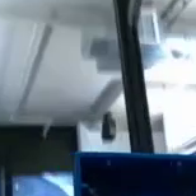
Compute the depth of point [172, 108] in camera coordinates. about 4.55 m
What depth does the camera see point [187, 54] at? about 3.49 m
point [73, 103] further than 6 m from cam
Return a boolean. false
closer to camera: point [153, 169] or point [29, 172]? point [153, 169]
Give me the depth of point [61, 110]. about 4.86 m
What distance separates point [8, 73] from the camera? about 4.08 m
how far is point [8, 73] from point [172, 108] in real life about 1.79 m
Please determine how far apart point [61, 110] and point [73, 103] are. about 0.19 m
